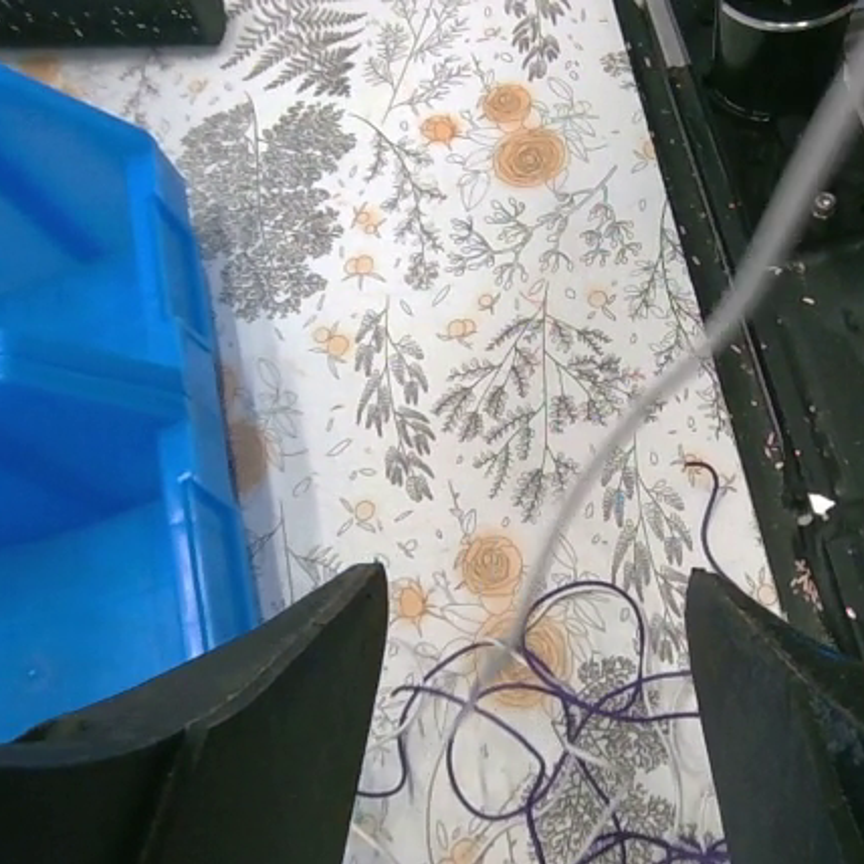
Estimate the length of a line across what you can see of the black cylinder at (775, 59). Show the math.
Real size ≈ 6.0 cm
Opposite edges: (713, 59), (840, 59)
Apparent size = 840 - 713 = 127 px
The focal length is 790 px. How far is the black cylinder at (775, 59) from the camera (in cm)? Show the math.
Distance = focal length * real size / apparent size = 790 * 6.0 / 127 = 37.3 cm
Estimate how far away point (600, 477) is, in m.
0.349
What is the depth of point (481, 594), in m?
0.337
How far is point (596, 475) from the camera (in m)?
0.349
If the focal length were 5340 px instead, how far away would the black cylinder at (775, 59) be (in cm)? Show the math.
Distance = focal length * real size / apparent size = 5340 * 6.0 / 127 = 252.3 cm
